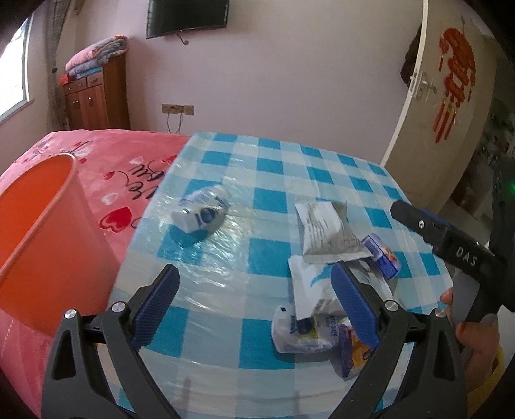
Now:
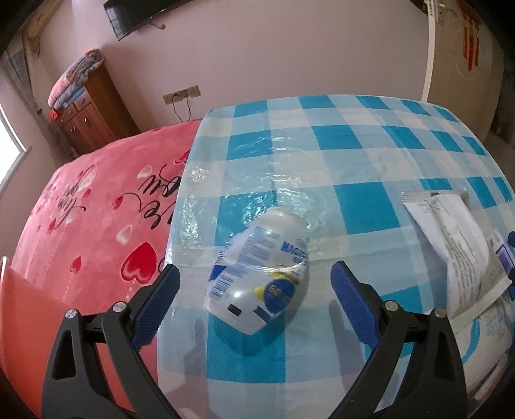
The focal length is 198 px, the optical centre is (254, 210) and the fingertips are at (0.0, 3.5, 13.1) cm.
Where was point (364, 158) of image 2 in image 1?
[281, 179]
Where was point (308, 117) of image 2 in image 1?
[258, 151]
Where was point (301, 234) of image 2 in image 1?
[226, 198]
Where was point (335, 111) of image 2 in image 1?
[278, 152]
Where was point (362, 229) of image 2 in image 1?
[263, 208]
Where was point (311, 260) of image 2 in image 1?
[229, 213]
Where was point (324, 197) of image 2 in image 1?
[247, 190]
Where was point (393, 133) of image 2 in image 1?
[312, 171]
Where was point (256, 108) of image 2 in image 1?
[229, 138]
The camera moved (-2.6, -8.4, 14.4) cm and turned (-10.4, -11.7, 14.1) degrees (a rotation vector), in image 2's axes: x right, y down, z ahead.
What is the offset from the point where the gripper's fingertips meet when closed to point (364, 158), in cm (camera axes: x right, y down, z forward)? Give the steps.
Same point in image 1: (281, 179)
Lens distortion: too large to triangulate
Depth by eye ≈ 19.8 cm
Right of the camera ≈ 12.7 cm
Down from the camera ≈ -6.1 cm
Offset = (right, down, depth) - fingertips = (12.7, -6.1, 19.8) - (0.0, 3.5, 13.1) = (12.7, -9.6, 6.7) cm
Is that point where the fingertips would close? no
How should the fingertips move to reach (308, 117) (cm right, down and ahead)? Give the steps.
Same point in image 1: (258, 151)
Lens distortion: too large to triangulate
Depth by eye ≈ 26.2 cm
Right of the camera ≈ 7.9 cm
Down from the camera ≈ -13.8 cm
Offset = (right, down, depth) - fingertips = (7.9, -13.8, 26.2) - (0.0, 3.5, 13.1) = (7.9, -17.3, 13.1) cm
Is that point where the fingertips would close? no
